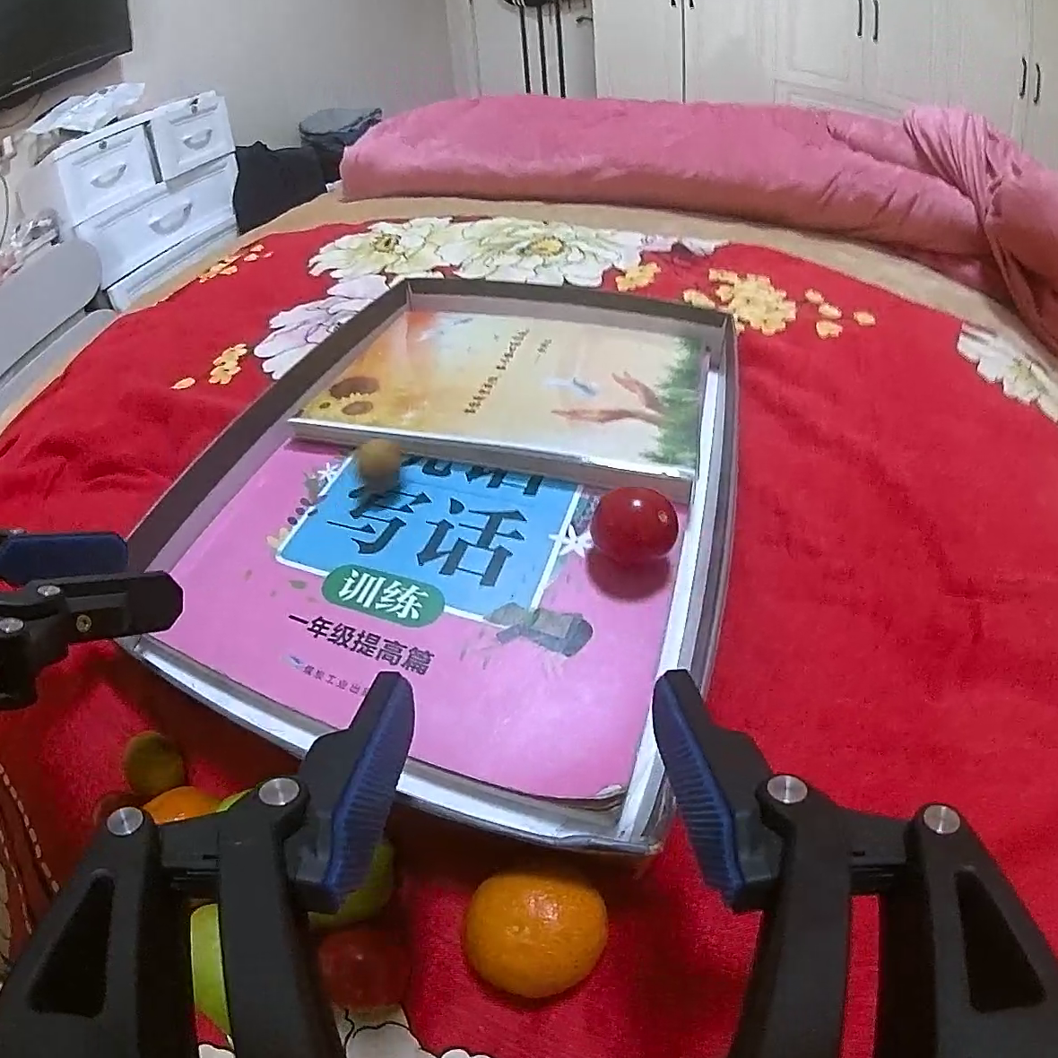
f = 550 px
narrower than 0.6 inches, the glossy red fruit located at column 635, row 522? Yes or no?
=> no
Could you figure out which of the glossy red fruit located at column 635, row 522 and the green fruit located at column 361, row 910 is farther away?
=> the glossy red fruit
